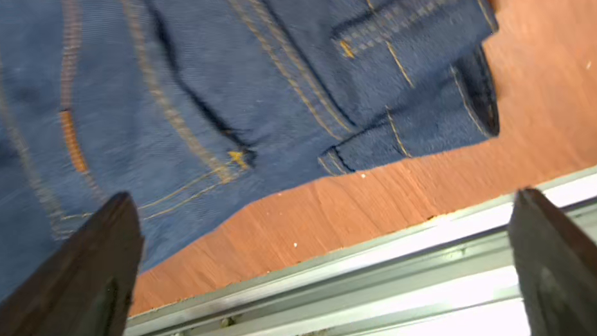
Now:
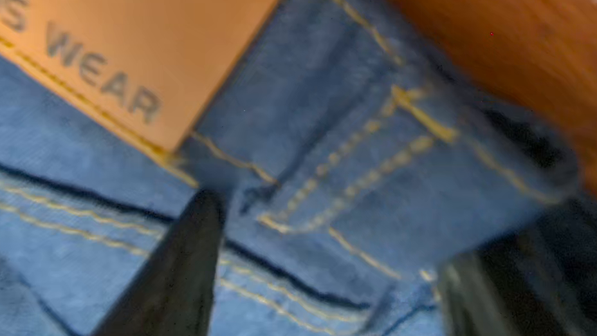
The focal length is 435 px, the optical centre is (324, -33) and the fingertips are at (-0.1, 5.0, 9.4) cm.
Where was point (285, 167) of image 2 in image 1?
[384, 1]
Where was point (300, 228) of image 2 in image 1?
[373, 41]
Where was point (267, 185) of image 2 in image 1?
[369, 10]
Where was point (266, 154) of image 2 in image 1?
out of view
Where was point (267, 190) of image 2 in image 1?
[368, 13]
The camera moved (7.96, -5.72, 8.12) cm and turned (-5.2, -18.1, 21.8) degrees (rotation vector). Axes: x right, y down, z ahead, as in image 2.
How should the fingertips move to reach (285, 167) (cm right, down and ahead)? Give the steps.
Match in image 1: (384, 1)
Lens distortion: small
Without the rotation = (384, 1) rotated by (5.2, 18.1, -21.8) degrees = (534, -92)
Disparity in y = -92 - 167 = -259 px
Pixels from centre = -92 - (-33) = -59 px
Depth = (focal length * move down - pixels from centre * move ahead) / disparity = (435 * (-5.72) - (-59) * 8.12) / (-259) = (-2488.2 - (-479.08)) / (-259) = -2009.12 / (-259) = 7.8 cm
Right of the camera: about -0.7 cm
Down from the camera: about 3.3 cm
From the fingertips = (right, down, depth) - fingertips = (-0.7, 3.3, 7.8) - (-0.1, 5.0, 9.4) = (-0.6, -1.7, -1.6) cm
Between the fingers? no
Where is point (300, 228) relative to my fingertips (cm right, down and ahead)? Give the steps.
Match in image 1: (373, 41)
Lens distortion: small
Without the rotation = (373, 41) rotated by (5.2, 18.1, -21.8) degrees = (537, -46)
Disparity in y = -46 - 228 = -274 px
Pixels from centre = -46 - (-33) = -13 px
Depth = (focal length * move down - pixels from centre * move ahead) / disparity = (435 * (-5.72) - (-13) * 8.12) / (-274) = (-2488.2 - (-105.56)) / (-274) = -2382.64 / (-274) = 8.7 cm
Right of the camera: about -0.5 cm
Down from the camera: about 4.9 cm
From the fingertips = (right, down, depth) - fingertips = (-0.5, 4.9, 8.7) - (-0.1, 5.0, 9.4) = (-0.4, -0.1, -0.7) cm
Between the fingers? yes
